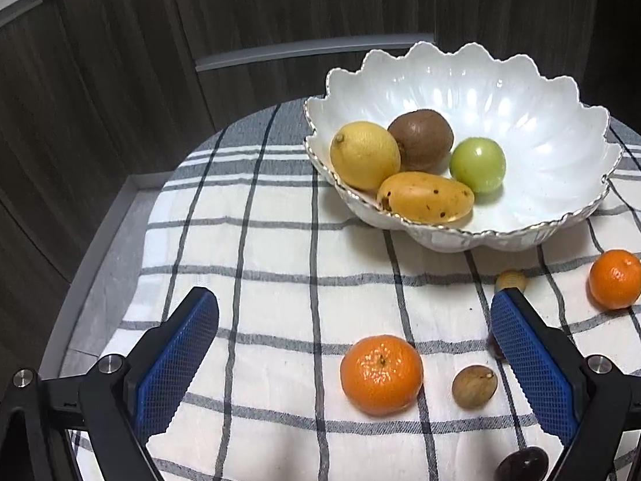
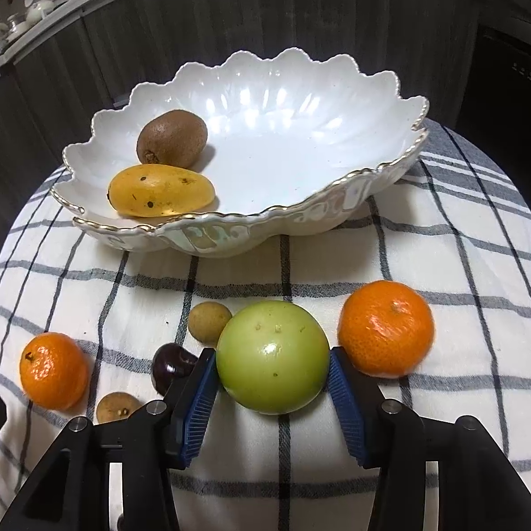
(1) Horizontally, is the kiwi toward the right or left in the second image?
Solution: Left
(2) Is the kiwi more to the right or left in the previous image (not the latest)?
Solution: Right
